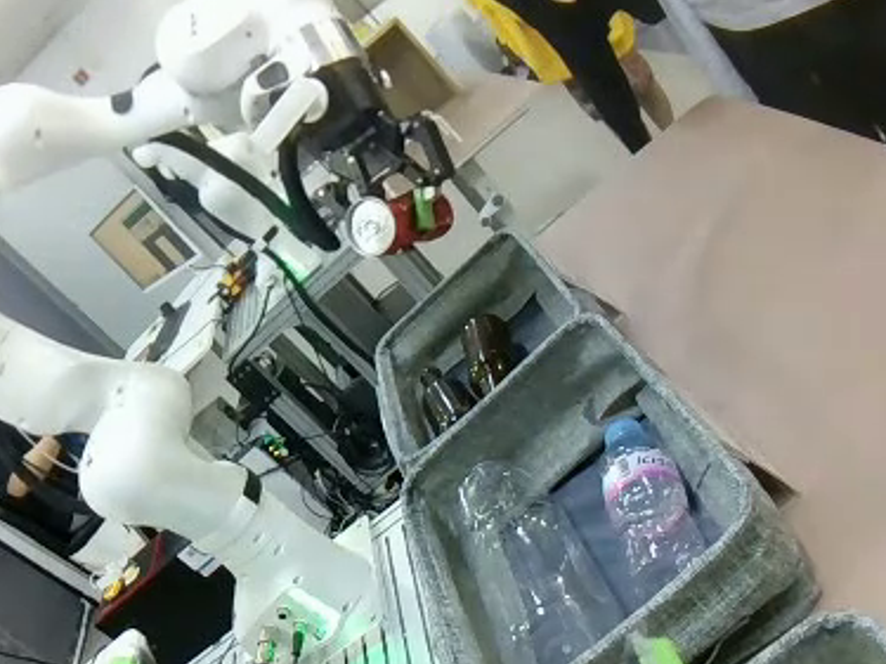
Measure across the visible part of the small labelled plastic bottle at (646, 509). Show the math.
Physical size ~ 5.8 cm
Edge pixels: (610, 517), (689, 502)
Size in pixels = sqrt((689 - 610)**2 + (517 - 502)**2) = 80 px
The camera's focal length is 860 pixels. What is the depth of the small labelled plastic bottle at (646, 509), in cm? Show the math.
Distance = focal length * physical size / size in pixels = 860 * 5.8 / 80 = 62.4 cm
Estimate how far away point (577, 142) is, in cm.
227.4
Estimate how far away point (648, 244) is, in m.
0.878
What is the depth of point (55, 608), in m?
4.280
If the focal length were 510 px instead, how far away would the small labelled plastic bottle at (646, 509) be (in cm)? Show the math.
Distance = focal length * physical size / size in pixels = 510 * 5.8 / 80 = 37.0 cm
